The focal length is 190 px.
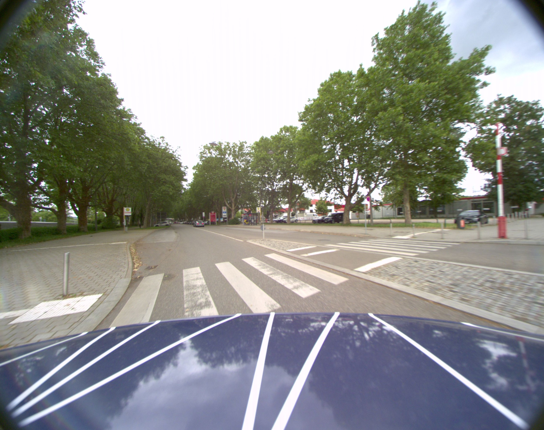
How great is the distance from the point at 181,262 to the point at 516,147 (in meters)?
40.7

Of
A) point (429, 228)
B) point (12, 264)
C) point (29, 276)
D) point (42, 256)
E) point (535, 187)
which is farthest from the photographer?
point (535, 187)

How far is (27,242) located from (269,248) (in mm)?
20616

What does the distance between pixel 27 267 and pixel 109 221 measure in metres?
42.1

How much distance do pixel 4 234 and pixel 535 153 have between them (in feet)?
179

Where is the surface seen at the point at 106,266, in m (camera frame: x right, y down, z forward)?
(-5.96, 1.78, 6.82)

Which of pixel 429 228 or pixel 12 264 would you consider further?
pixel 429 228

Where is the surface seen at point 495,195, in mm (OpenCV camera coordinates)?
(31004, -2964, 26664)

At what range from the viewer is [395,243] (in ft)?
40.6

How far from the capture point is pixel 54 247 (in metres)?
13.0

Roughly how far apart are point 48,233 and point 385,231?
1389 inches

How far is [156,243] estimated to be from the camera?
15308 millimetres

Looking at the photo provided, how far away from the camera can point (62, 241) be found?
1748cm

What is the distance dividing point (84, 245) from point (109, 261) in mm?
8652

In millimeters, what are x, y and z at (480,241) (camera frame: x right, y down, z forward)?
(10984, 1312, 10094)

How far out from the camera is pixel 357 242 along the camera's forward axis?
42.5ft

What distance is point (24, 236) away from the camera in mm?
16455

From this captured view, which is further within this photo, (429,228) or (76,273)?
(429,228)

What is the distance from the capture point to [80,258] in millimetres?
8473

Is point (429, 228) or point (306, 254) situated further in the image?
point (429, 228)

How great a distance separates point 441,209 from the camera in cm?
3517

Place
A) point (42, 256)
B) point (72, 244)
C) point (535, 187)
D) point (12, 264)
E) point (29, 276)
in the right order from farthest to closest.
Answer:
1. point (535, 187)
2. point (72, 244)
3. point (42, 256)
4. point (12, 264)
5. point (29, 276)

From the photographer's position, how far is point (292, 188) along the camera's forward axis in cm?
4416
